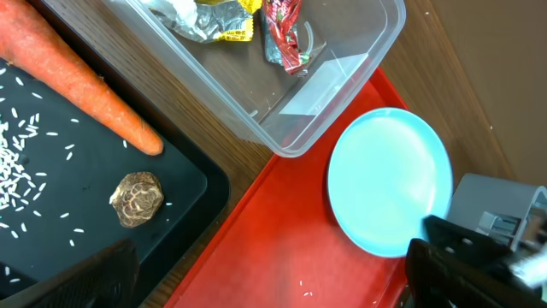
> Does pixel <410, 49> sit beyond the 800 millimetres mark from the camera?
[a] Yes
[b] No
b
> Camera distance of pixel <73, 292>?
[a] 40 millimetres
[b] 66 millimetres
b
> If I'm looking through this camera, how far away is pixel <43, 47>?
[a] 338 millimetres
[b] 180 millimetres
b
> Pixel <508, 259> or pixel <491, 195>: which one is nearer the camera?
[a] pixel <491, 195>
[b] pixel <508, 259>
b
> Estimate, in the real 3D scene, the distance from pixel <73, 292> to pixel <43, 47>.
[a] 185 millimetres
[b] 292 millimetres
a
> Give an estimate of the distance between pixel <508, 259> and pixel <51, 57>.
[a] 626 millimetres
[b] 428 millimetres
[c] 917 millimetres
b
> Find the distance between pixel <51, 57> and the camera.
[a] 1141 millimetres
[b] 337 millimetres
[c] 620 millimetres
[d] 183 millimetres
d
